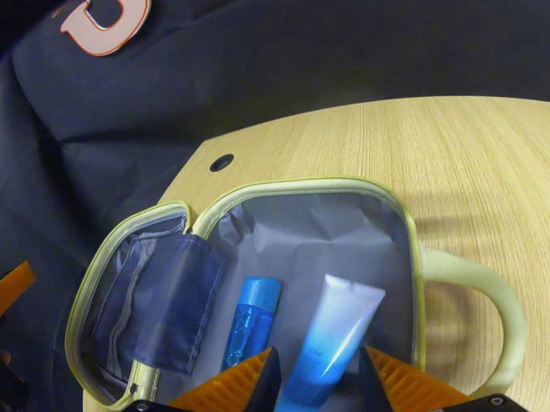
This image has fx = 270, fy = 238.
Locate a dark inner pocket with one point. (x=173, y=298)
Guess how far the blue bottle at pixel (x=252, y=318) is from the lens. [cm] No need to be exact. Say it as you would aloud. twenty-one centimetres
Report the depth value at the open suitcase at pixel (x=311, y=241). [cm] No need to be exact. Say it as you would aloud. twenty-seven centimetres
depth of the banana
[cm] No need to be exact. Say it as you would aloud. not in view
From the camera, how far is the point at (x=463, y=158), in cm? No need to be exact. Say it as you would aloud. twenty-six centimetres
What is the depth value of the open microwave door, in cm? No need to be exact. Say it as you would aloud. open microwave door not found
